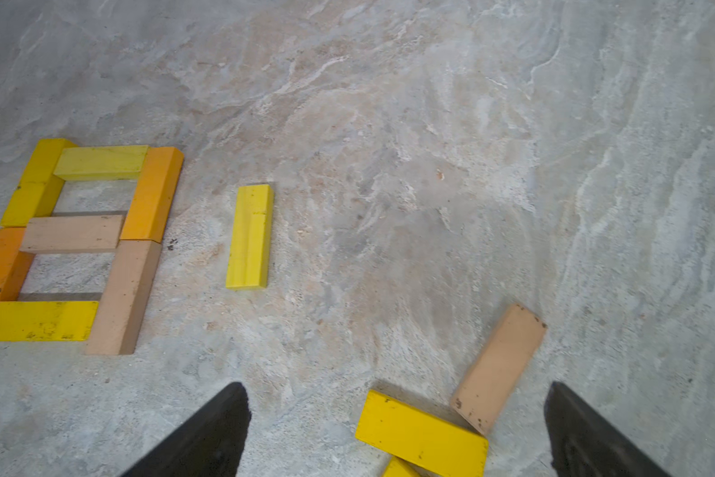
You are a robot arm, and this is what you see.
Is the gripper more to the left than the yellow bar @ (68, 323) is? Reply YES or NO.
NO
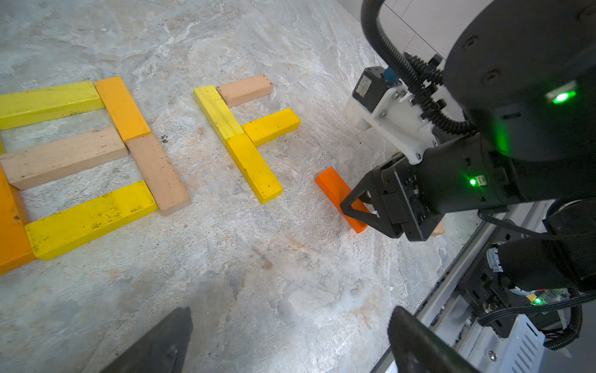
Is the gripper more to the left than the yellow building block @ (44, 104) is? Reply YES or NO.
NO
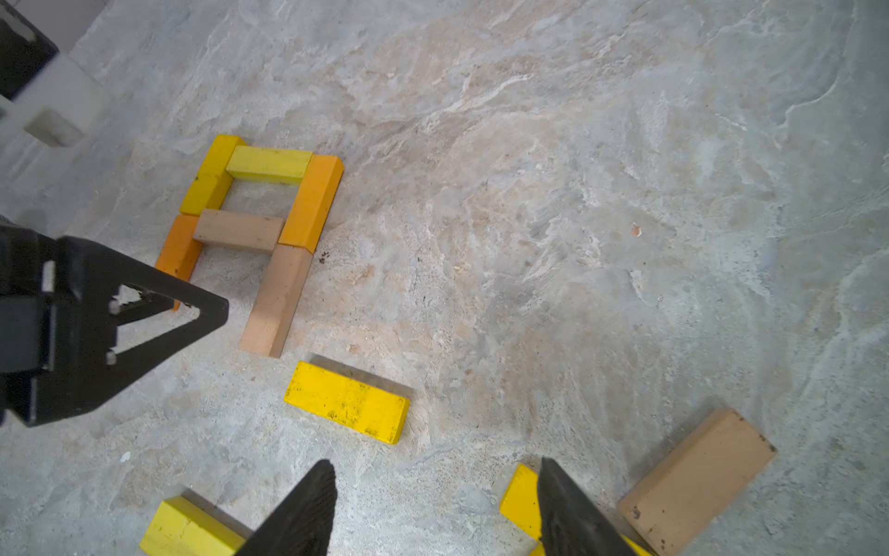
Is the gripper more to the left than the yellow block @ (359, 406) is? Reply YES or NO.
NO
